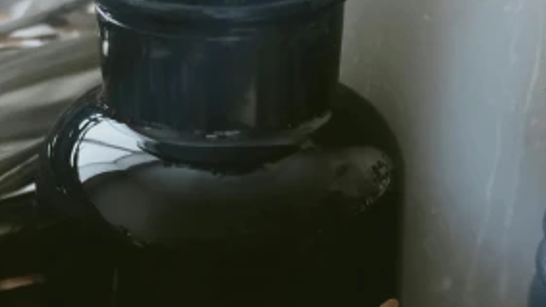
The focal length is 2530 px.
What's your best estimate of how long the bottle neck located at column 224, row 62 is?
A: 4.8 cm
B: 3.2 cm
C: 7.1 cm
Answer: A
